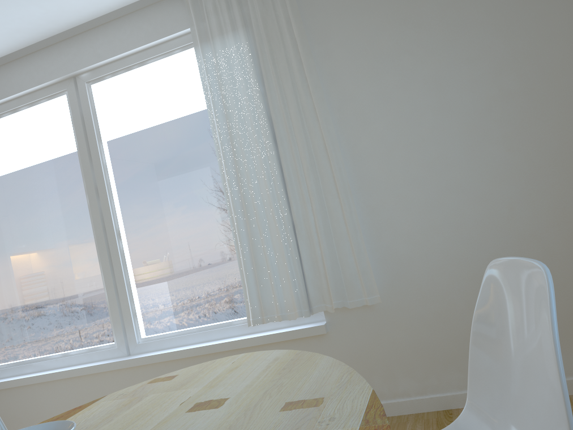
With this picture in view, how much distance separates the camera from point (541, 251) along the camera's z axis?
2534 millimetres

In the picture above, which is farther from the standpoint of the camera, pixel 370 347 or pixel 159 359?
pixel 159 359

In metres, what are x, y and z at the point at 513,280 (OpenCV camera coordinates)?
(0.55, 0.16, 1.23)

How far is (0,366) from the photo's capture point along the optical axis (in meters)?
3.66

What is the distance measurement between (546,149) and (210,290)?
6.78 ft

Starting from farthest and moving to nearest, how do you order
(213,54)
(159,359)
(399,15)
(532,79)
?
(159,359) > (213,54) > (399,15) > (532,79)

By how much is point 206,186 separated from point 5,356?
78.4 inches

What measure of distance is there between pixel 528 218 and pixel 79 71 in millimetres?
2907

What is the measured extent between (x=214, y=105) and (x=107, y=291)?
1.44 metres

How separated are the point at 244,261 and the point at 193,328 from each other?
25.1 inches

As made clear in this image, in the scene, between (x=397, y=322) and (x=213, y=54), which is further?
(x=213, y=54)

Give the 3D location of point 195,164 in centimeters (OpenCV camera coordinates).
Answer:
(-58, -33, 318)

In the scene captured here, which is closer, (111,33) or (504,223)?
(504,223)

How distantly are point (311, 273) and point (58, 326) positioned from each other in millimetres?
1922

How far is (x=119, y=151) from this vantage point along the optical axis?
334 cm

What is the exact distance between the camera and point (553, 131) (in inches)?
98.2

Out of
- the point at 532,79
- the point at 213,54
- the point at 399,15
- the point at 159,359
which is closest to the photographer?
the point at 532,79

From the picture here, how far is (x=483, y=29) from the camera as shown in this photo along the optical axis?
257 centimetres

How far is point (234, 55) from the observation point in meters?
2.90

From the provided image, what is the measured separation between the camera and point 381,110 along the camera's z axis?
8.98ft

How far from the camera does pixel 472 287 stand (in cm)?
264

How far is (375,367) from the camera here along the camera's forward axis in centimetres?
280

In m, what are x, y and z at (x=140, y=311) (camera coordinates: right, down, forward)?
(-0.96, 0.63, 3.33)
